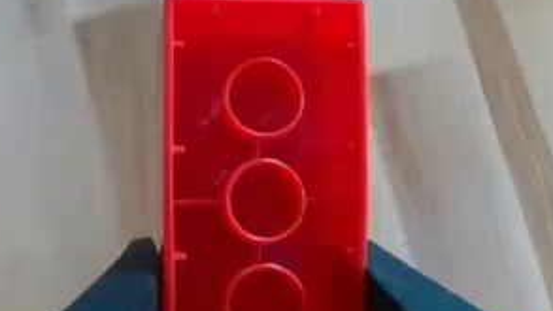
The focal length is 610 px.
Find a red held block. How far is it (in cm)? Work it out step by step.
Position in the image: (265, 255)
Edges: (163, 207), (365, 207)
Size in pixels = 365 - 163 = 202 px
Real size ≈ 3.0 cm
Distance from the camera = focal length × real size / size in pixels = 610 × 3.0 / 202 = 9.1 cm
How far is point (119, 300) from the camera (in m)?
0.081
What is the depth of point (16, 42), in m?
0.203
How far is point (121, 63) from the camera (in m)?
0.206
